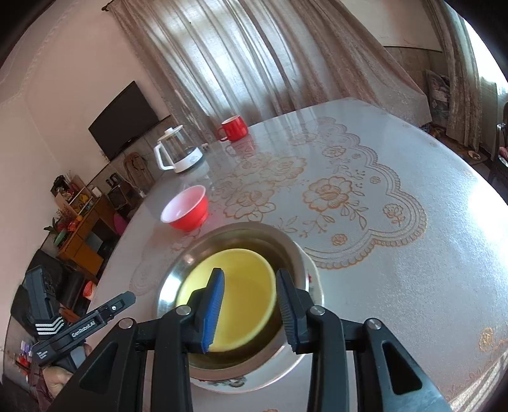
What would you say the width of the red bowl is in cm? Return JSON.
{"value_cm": 9.2}
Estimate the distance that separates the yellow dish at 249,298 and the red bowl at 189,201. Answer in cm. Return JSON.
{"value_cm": 31.8}
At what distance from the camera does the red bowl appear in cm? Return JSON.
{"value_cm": 43.3}
